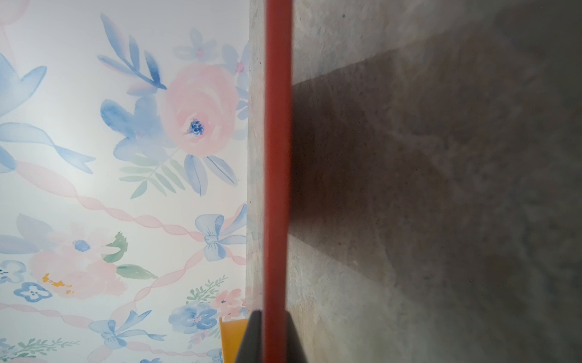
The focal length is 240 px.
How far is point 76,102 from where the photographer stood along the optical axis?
1.204 ft

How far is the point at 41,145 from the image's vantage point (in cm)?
37.8

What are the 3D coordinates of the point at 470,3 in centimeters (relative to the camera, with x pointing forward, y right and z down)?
(7.5, 5.2, -4.8)

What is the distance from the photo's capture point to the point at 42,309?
53.0 cm

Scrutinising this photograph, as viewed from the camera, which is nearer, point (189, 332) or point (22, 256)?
point (22, 256)

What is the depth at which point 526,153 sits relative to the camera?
6.5 centimetres

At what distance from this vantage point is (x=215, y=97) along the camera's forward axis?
419 mm

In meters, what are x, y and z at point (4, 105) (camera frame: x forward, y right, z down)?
(0.341, -0.439, -0.110)

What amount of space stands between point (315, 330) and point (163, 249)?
470 millimetres

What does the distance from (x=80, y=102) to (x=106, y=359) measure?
72.0 cm

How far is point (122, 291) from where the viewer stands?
1.870ft

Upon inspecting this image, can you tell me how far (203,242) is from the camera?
562 mm

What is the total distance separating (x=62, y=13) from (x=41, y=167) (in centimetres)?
24.1

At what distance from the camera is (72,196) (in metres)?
0.429

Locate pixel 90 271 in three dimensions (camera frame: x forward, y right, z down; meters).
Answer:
(0.518, -0.460, 0.193)

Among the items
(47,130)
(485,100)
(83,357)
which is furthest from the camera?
(83,357)

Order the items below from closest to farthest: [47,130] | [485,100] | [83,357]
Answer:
[485,100] < [47,130] < [83,357]

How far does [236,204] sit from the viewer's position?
0.537 m

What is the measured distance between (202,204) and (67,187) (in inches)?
9.59

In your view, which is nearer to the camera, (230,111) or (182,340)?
(230,111)

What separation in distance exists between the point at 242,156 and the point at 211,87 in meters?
0.134

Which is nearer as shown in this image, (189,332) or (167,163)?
(167,163)

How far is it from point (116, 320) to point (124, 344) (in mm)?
114
